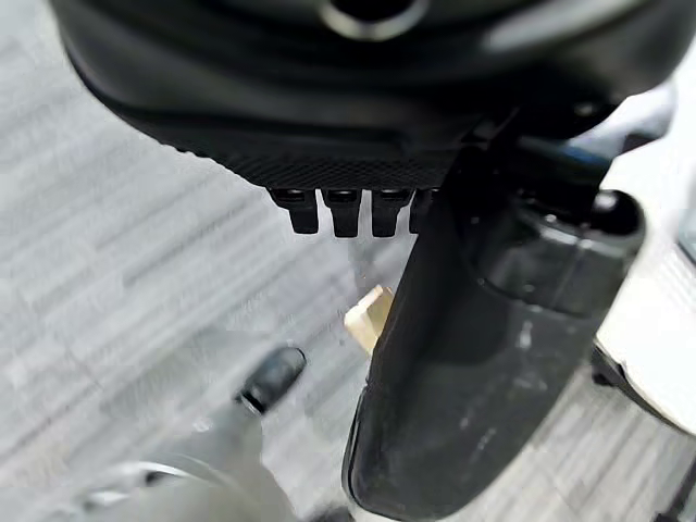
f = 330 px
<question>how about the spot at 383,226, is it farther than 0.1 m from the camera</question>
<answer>yes</answer>
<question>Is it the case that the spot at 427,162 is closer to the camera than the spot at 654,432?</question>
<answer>yes</answer>
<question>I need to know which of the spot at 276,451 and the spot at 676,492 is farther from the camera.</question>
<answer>the spot at 676,492</answer>
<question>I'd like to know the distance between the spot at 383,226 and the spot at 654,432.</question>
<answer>1.064 m</answer>
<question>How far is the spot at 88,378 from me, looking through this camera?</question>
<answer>0.527 m</answer>
